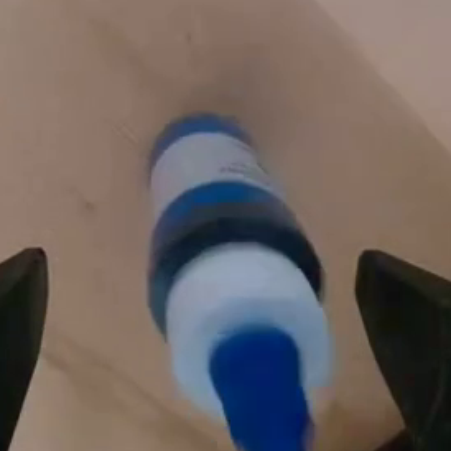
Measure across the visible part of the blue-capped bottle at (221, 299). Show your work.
Actual span ~ 3.4 cm
Edge pixels: (151, 310), (322, 285)
Apparent span = sqrt((322 - 151)**2 + (310 - 285)**2) = 173 px
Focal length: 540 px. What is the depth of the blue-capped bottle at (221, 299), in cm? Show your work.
Depth = focal length * actual span / apparent span = 540 * 3.4 / 173 = 10.6 cm
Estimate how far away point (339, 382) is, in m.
0.214
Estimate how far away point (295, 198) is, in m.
0.185
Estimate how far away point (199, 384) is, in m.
0.093
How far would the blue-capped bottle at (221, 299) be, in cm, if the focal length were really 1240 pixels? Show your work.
Depth = focal length * actual span / apparent span = 1240 * 3.4 / 173 = 24.4 cm
